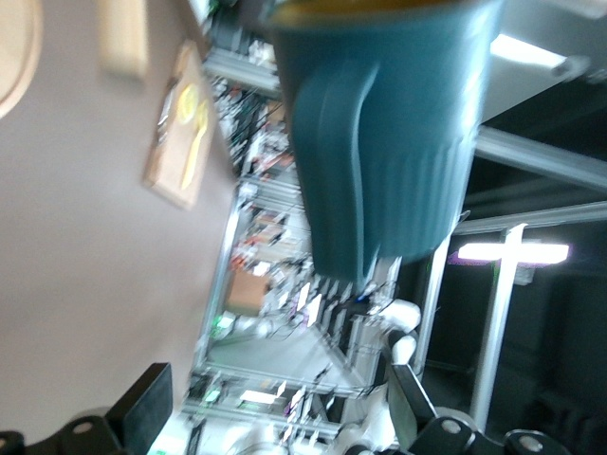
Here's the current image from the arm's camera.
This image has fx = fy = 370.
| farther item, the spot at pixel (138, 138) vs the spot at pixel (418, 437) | spot at pixel (138, 138) |
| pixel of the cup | (383, 142) |
